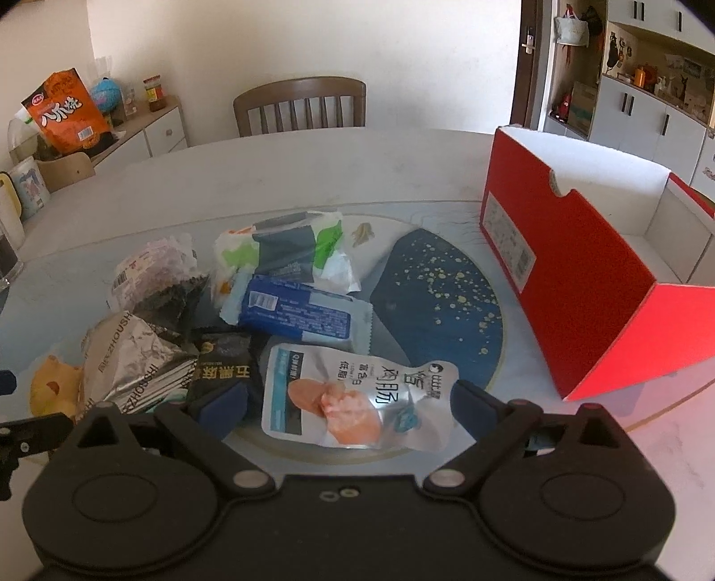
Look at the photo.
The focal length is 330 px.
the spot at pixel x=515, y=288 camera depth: 253 mm.
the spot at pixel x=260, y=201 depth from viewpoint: 369 mm.
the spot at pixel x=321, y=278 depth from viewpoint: 244 mm.
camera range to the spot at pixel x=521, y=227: 232 mm.
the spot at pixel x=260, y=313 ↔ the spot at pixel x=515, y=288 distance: 201 mm.
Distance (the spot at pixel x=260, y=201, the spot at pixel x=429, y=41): 1040 mm.
